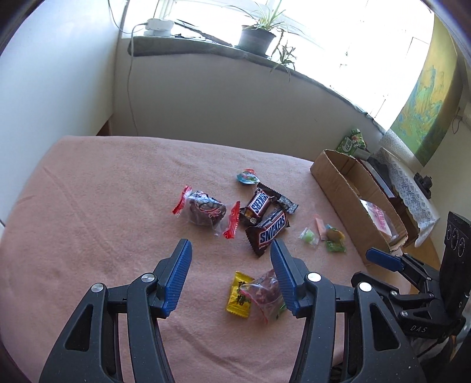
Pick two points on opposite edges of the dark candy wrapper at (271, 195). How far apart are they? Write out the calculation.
Physical size ≈ 7.5 cm
Edge pixels: (257, 186), (295, 210)
Apparent size = √((295 - 257)² + (210 - 186)²) = 45 px
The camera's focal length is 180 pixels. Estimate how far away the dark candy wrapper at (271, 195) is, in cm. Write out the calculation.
Distance = focal length × physical size / apparent size = 180 × 7.5 / 45 = 30.0 cm
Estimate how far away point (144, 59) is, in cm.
44.7
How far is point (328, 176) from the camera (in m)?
0.33
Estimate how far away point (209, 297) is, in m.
0.16
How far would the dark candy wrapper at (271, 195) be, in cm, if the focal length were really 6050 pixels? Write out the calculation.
Distance = focal length × physical size / apparent size = 6050 × 7.5 / 45 = 1008.3 cm
